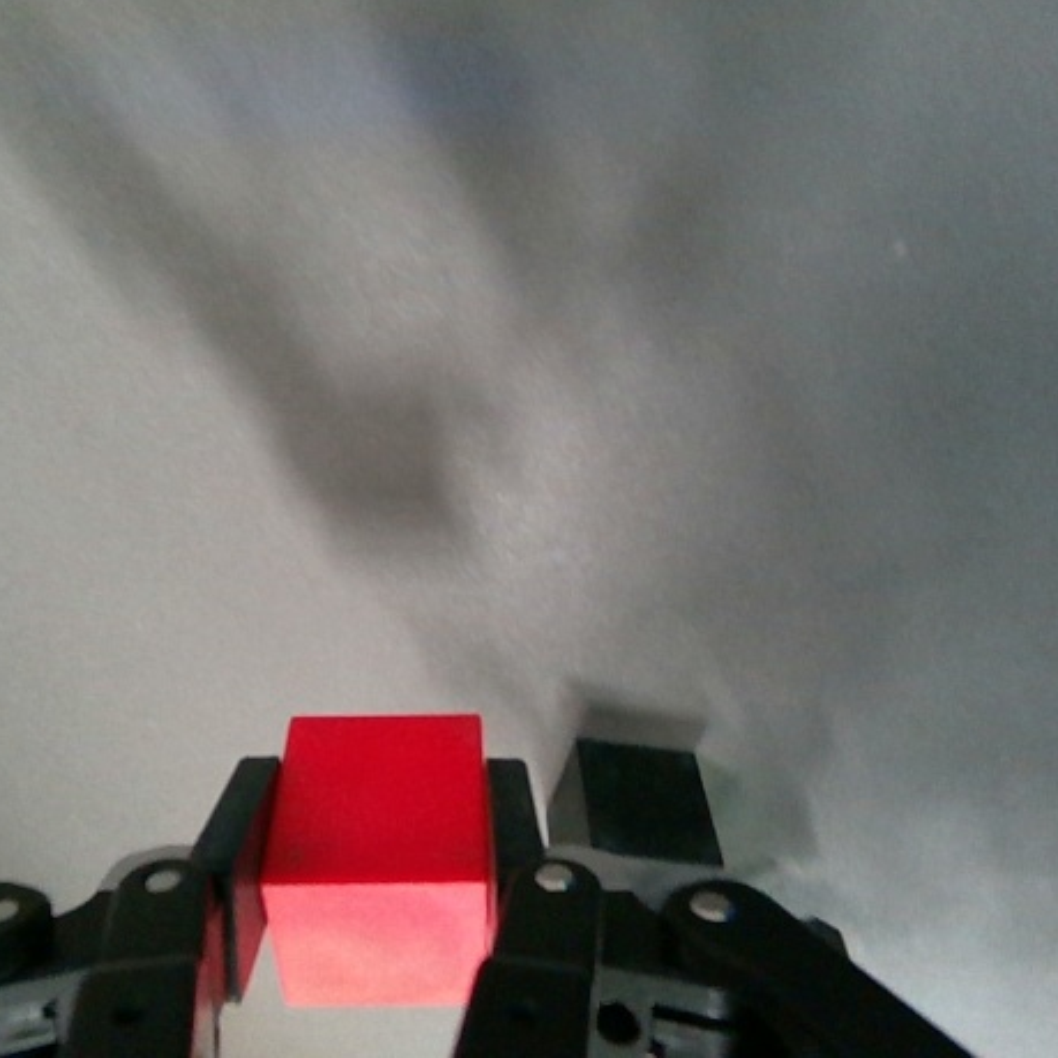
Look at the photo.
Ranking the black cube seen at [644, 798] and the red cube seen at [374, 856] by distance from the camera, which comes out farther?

black cube

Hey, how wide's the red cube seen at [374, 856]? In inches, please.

1.3

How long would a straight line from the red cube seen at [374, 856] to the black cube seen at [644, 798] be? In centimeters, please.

11.3

